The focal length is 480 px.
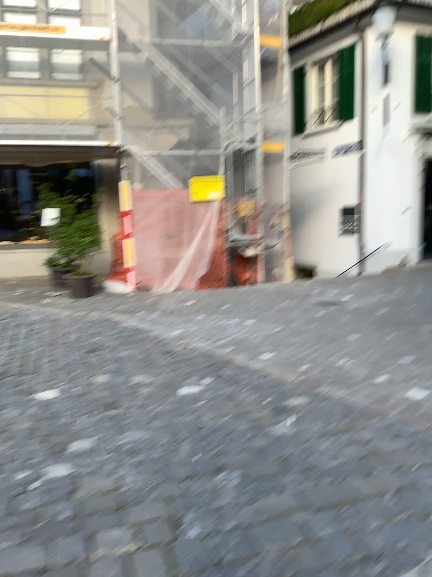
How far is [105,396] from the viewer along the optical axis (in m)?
3.39

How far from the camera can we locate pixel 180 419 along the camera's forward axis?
9.74 feet

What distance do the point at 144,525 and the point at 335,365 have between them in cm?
249

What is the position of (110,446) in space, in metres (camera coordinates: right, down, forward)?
(-0.57, 0.90, 2.61)

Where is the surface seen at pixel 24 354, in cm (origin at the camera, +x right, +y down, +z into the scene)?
(-184, 69, 462)

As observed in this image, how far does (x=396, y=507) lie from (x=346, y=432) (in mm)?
721

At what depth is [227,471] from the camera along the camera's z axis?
7.63 feet

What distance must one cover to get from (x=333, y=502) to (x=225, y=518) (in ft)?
1.59

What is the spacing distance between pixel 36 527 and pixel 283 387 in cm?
204

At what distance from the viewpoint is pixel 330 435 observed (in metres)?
2.73

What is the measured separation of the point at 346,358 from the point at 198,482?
234cm

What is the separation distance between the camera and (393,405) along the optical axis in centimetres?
315

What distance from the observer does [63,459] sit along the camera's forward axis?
8.10ft

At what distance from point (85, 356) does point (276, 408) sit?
6.87 feet

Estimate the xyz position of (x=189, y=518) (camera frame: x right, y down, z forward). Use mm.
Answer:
(-107, 970, 1961)

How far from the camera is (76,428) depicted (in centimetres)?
286

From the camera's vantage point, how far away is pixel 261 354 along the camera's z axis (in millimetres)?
4480

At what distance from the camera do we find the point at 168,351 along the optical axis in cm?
463
